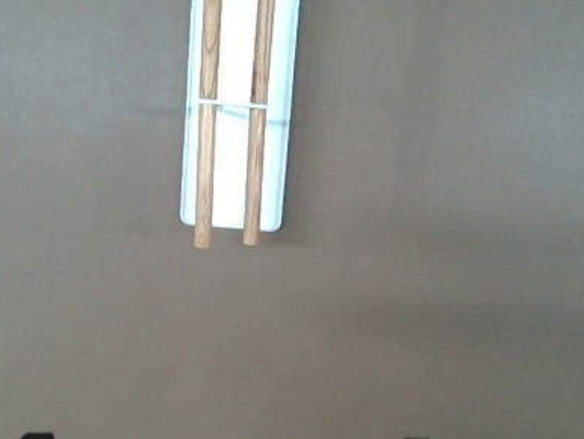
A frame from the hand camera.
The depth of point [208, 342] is 63.0 cm.
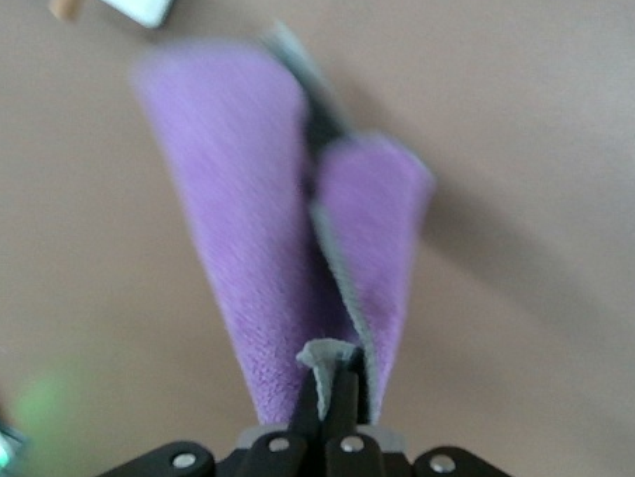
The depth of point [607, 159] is 43.2 cm.
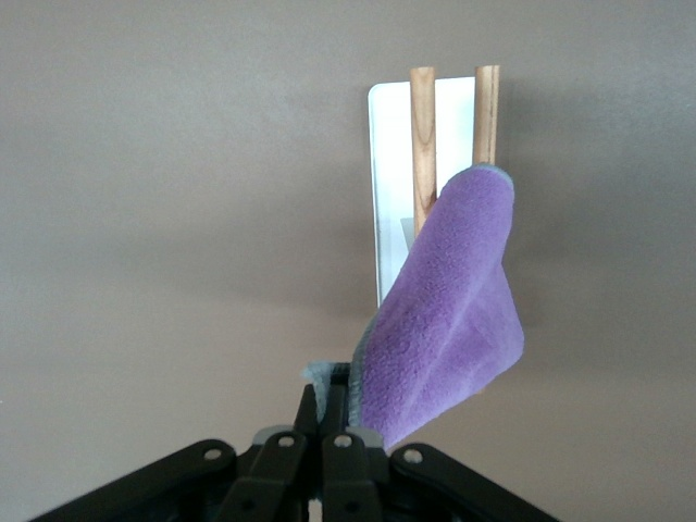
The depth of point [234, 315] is 44.4 cm.
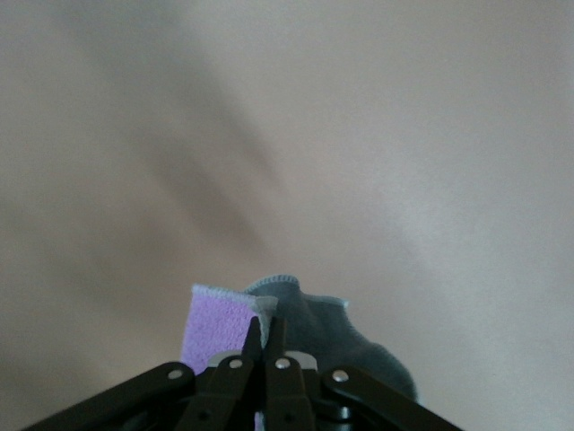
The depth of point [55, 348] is 48.9 cm.
